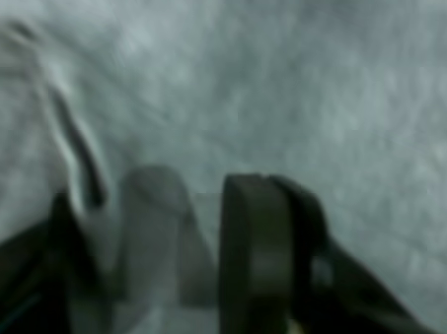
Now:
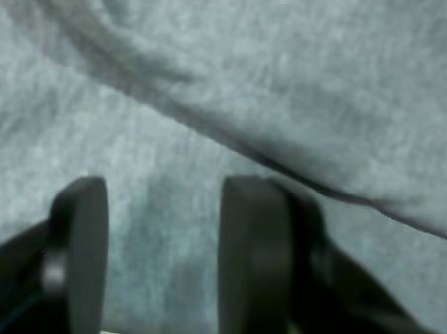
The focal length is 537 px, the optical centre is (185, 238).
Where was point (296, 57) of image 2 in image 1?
[426, 245]
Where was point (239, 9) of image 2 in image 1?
[379, 190]
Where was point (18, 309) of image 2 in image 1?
on the gripper
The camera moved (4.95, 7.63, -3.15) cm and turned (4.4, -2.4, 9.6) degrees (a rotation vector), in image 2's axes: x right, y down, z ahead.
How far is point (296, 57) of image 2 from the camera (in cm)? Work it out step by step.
In image 1: (426, 245)
Lens distortion: small
Corrected for the turn = (426, 245) rotated by (-4.4, 2.4, -9.6) degrees = (455, 244)
Shift in y = 244 - 57 = 187 px
Pixels from centre = 244 - 238 = 6 px
Depth = (focal length × move down - pixels from centre × move ahead) / shift = (537 × 7.63 - 6 × (-3.15)) / 187 = (4097.31 - (-18.9)) / 187 = 4116.21 / 187 = 22.0 cm
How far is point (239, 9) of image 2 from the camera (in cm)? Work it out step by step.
In image 1: (379, 190)
Lens distortion: small
Corrected for the turn = (379, 190) rotated by (-4.4, 2.4, -9.6) degrees = (396, 197)
Shift in y = 197 - 9 = 188 px
Pixels from centre = 197 - 238 = -41 px
Depth = (focal length × move down - pixels from centre × move ahead) / shift = (537 × 7.63 - (-41) × (-3.15)) / 188 = (4097.31 - 129.15) / 188 = 3968.16 / 188 = 21.1 cm
